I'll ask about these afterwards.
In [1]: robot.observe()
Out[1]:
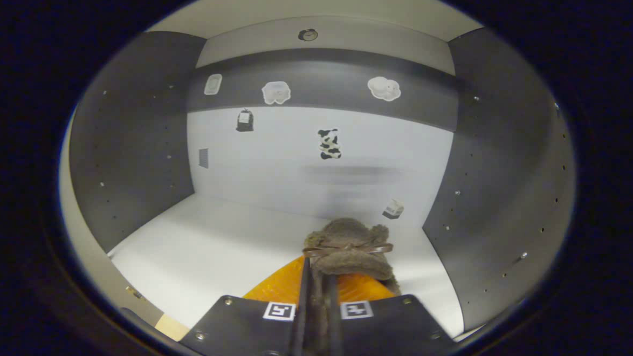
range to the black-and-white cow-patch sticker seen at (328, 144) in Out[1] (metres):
0.26
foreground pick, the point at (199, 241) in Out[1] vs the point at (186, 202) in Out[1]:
point at (199, 241) in Out[1]
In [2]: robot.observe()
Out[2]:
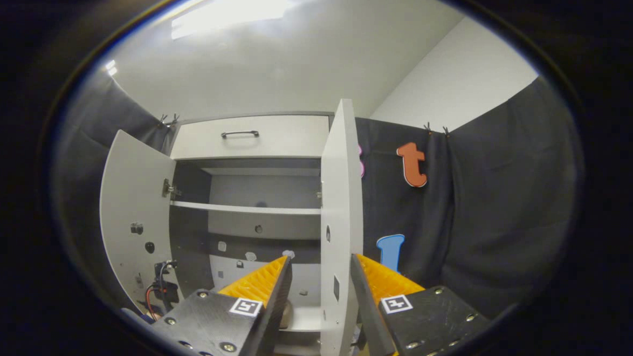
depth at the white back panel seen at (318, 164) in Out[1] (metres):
0.27
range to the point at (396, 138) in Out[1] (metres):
0.24
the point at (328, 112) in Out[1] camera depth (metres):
0.24
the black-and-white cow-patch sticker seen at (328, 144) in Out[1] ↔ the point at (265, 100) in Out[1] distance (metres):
0.13
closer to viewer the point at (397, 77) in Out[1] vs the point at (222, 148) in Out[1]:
point at (397, 77) in Out[1]
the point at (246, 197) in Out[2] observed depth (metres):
0.67
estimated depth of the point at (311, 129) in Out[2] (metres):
0.48
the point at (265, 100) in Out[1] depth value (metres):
0.24
